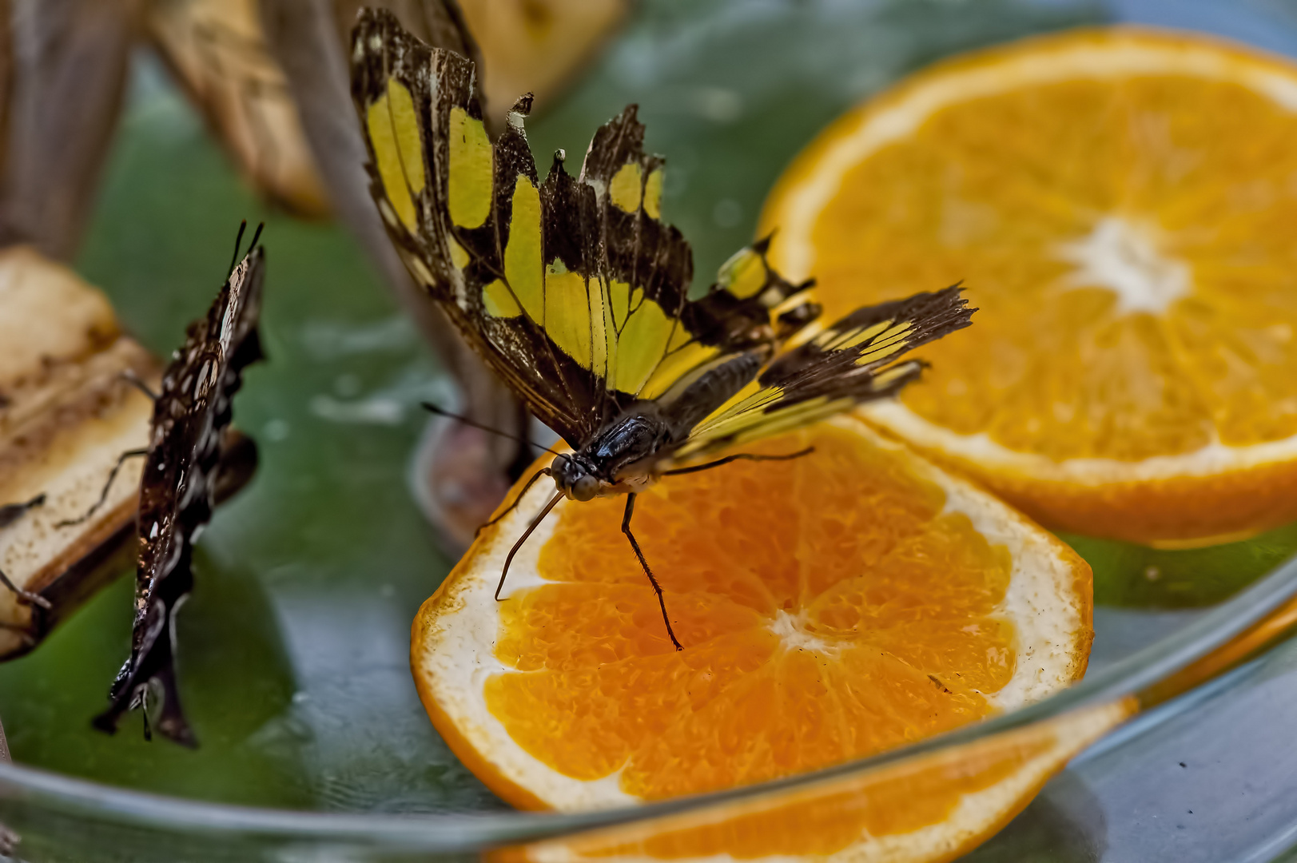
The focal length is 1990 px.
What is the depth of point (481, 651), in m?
0.21
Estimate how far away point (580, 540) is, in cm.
21.8
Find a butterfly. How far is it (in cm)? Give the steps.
Pixel: (606, 289)
Edge pixels: (352, 93), (803, 424)
Apparent size = sqrt((803 - 352)^2 + (424 - 93)^2) = 559 px
Physical size: about 6.1 cm
Depth = focal length * physical size / apparent size = 1990 * 6.1 / 559 = 21.7 cm
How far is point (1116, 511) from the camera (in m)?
0.23
